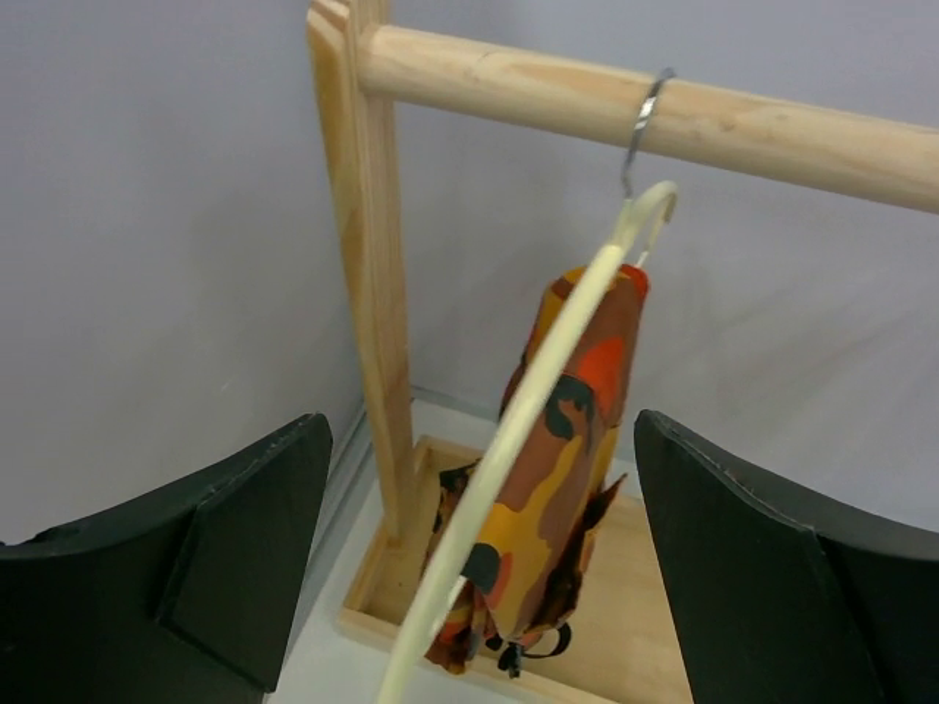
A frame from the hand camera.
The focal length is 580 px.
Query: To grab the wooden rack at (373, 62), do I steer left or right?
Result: For the wooden rack at (373, 62), it's left.
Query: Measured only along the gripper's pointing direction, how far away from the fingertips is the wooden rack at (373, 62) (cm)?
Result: 15.8 cm in the pointing direction.
